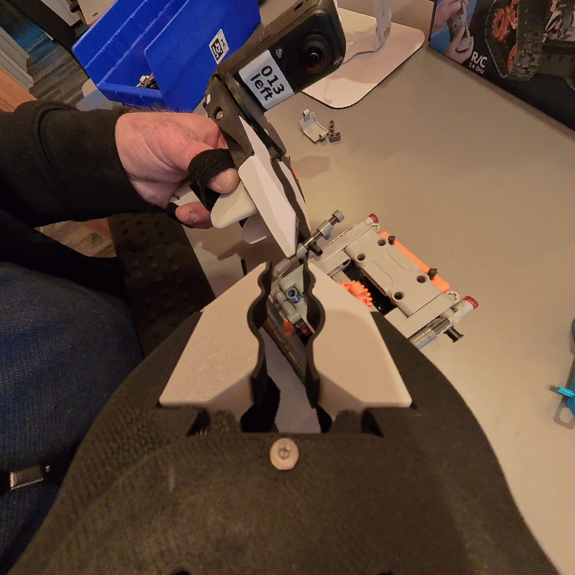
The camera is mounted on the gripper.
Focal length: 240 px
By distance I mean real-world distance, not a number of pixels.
Prompt: how far pixel (131, 187) from pixel (228, 180)
Round it. Reply in plain English.
Response: Measured point to point, pixel (131, 187) and pixel (228, 180) are 0.12 m apart.

Prompt: what depth is pixel (131, 187) at
Round it. Reply in plain English.
Response: Pixel (131, 187) is at a depth of 0.22 m.

Prompt: Between pixel (66, 74) and pixel (535, 487), which is nearer the lens? Reply in plain English.
Response: Of pixel (535, 487) and pixel (66, 74), the shallower in depth is pixel (535, 487).

Prompt: Along the camera's viewing axis, how much farther is pixel (465, 373) than pixel (228, 180)? Round it. Reply in plain English.
Response: Pixel (465, 373) is farther from the camera than pixel (228, 180) by 0.04 m.

Prompt: How distant is pixel (535, 487) from pixel (66, 74)? Round it. Reply in plain English.
Response: The real-world distance between pixel (66, 74) and pixel (535, 487) is approximately 5.05 m.

